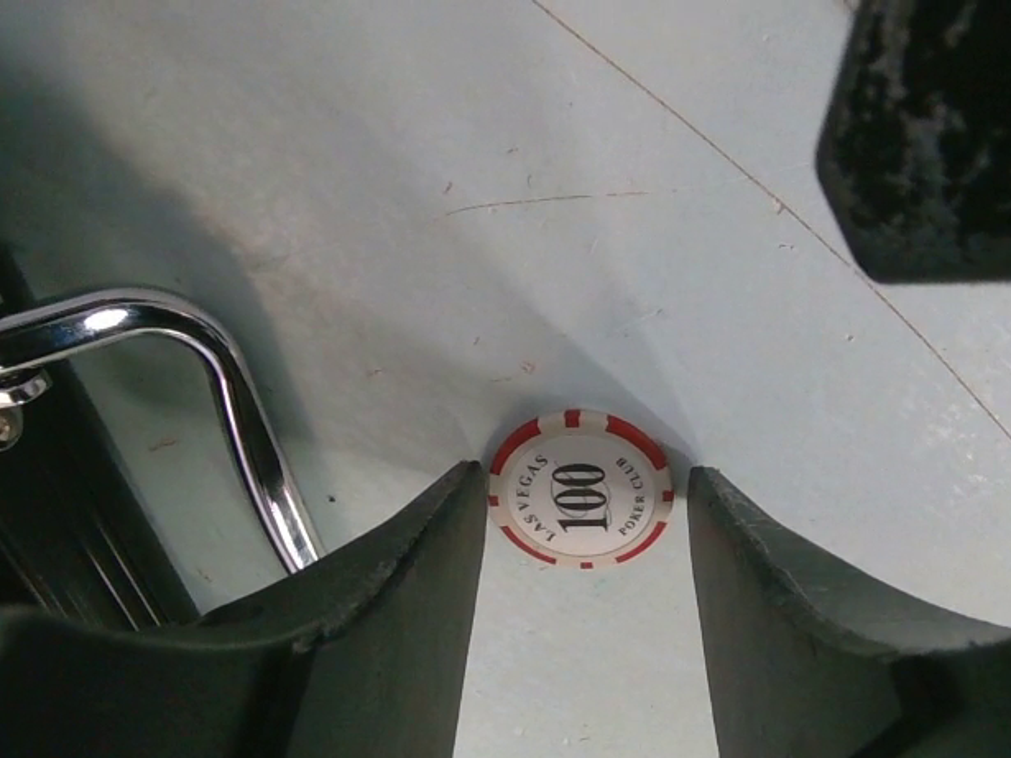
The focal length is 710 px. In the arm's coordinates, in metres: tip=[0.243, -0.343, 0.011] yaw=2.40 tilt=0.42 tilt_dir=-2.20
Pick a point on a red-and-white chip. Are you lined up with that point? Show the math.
Red-and-white chip: at (577, 472)
Where the gripper would land: (579, 476)
Gap right in the picture ≈ -0.001 m
Gap up in the picture ≈ 0.001 m
Picture right, in the arm's axes = (cos(yaw), sin(yaw)) = (cos(2.40), sin(2.40)) = (-0.737, 0.675)
Picture up, in the arm's axes = (-sin(yaw), cos(yaw)) = (-0.675, -0.737)
Move = gap right × picture right + gap up × picture up = -0.001 × (-0.737, 0.675) + 0.001 × (-0.675, -0.737) = (0.000, -0.001) m
Goal = tip + move = (0.243, -0.343) + (0.000, -0.001) = (0.243, -0.344) m
Length of the move = √(0.000² + (-0.001)²) = 0.001 m
Lined up (within 0.02 m)? 0.001 < 0.02, so yes
